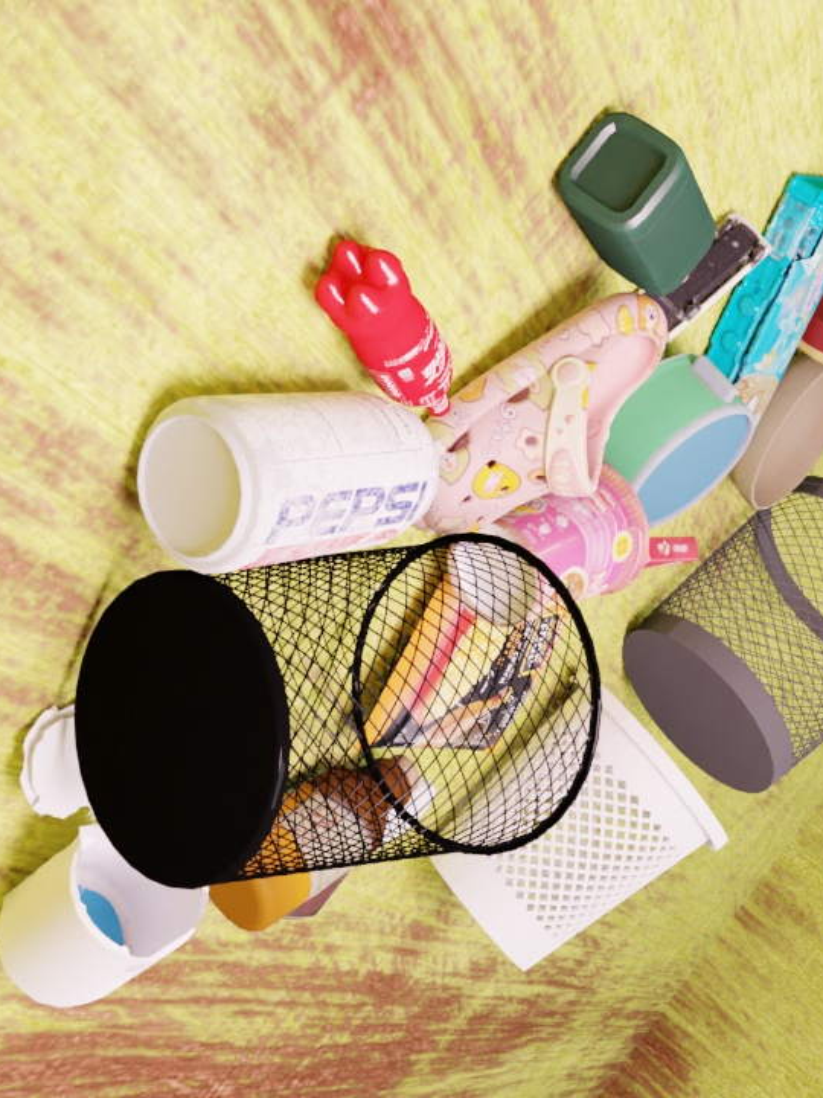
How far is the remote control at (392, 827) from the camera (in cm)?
100.4
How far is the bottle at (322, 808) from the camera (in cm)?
92.6
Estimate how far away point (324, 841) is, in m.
1.01
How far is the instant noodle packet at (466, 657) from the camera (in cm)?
100.6
